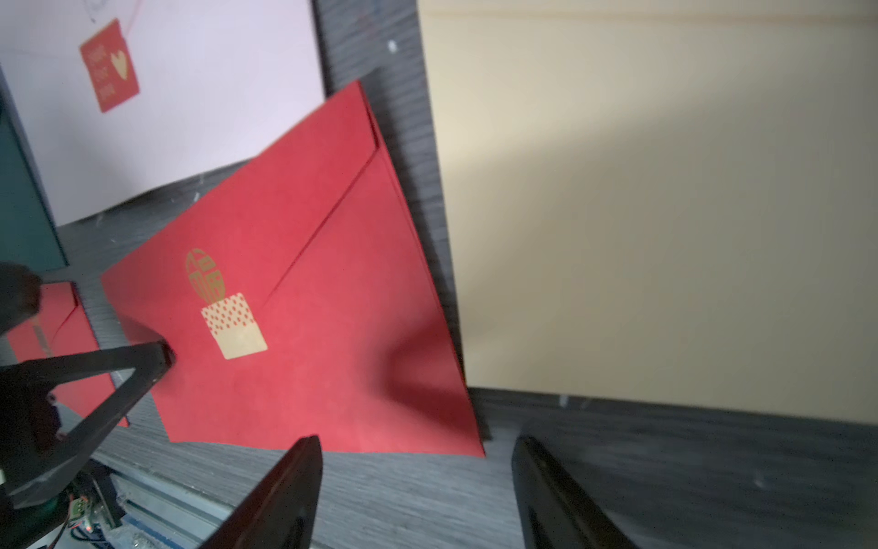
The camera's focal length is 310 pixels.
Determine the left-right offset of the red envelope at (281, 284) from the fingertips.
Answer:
0.056 m to the left
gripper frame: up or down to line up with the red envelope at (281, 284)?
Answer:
up
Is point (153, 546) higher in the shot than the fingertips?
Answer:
no
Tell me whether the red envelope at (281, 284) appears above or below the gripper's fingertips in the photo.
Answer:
above
